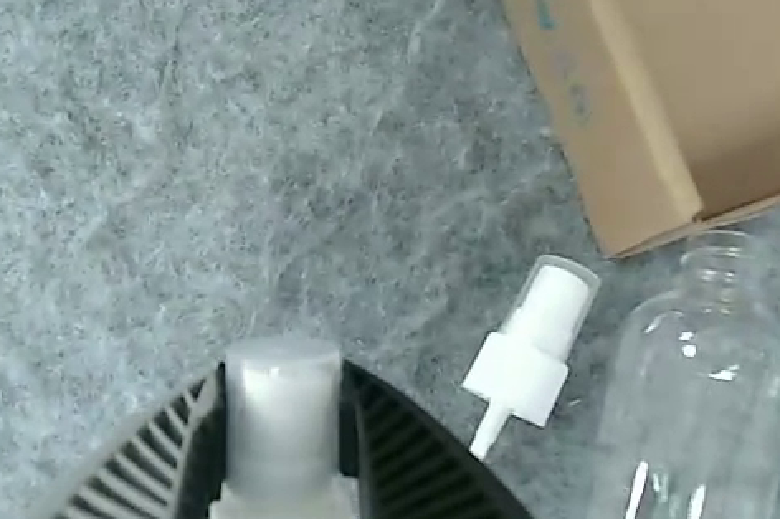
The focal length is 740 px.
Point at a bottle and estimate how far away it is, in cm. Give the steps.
Location: (701, 387)
Edge pixels: (598, 442), (779, 480)
Apparent size = √((779 - 598)² + (480 - 442)²) = 185 px
Real size ≈ 4.5 cm
Distance = focal length · real size / apparent size = 740 · 4.5 / 185 = 18.0 cm
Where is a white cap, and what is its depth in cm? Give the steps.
Location: (518, 371)
Edge pixels: (501, 408), (573, 263)
Apparent size = √((573 - 501)² + (408 - 263)²) = 162 px
Real size ≈ 4.3 cm
Distance = focal length · real size / apparent size = 740 · 4.3 / 162 = 19.6 cm
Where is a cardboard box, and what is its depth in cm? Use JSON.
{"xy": [686, 35], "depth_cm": 21.7}
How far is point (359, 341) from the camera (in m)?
0.20
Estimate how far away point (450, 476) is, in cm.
10.4
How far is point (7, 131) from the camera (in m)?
0.22
